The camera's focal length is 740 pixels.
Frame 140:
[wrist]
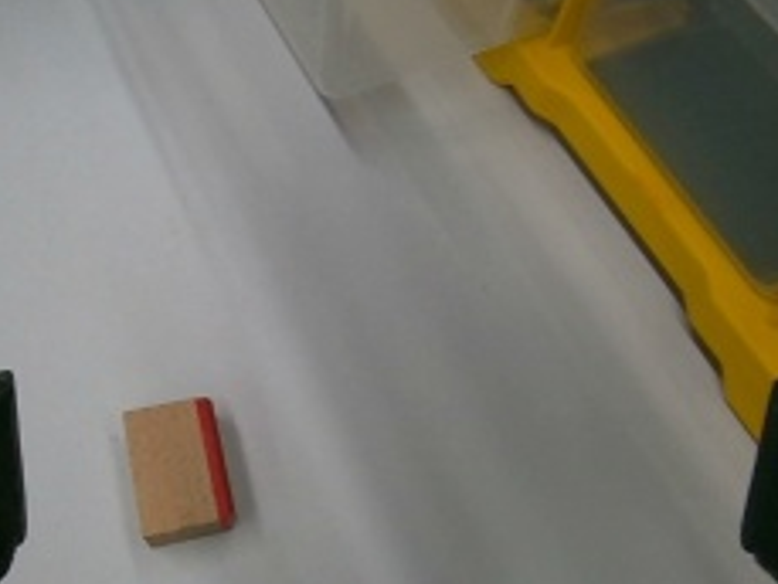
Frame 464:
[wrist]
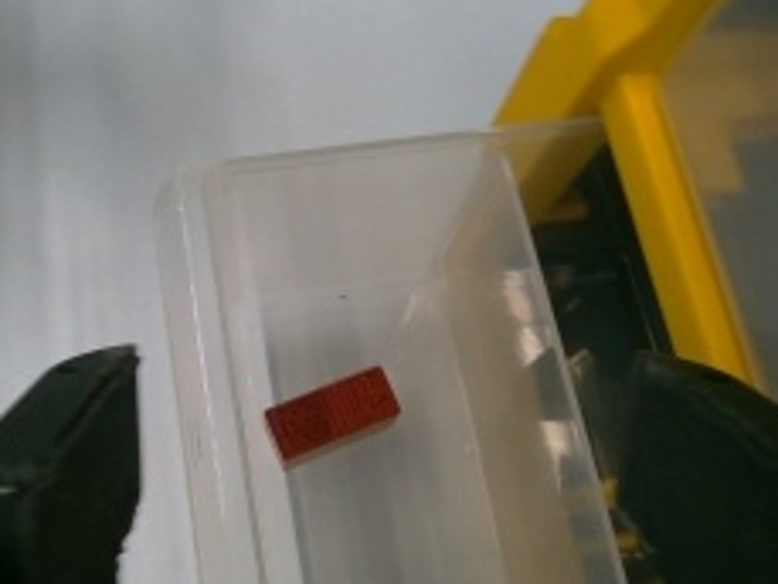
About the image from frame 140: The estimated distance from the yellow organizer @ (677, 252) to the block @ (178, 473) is 16.8 cm.
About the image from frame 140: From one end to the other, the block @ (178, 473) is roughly 3.7 cm.
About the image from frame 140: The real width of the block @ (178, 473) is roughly 2.5 cm.
